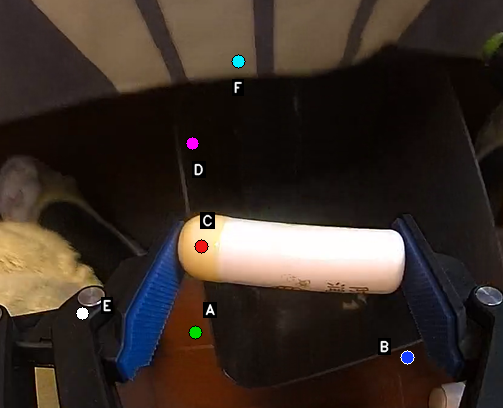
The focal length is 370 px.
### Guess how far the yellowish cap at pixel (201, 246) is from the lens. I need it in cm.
Approx. 10.5cm.

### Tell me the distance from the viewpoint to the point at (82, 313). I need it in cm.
Approx. 7.6cm.

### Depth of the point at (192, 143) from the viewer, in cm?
Approx. 24.7cm.

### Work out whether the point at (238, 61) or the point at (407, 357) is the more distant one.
The point at (407, 357).

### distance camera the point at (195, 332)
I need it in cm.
Approx. 43.0cm.

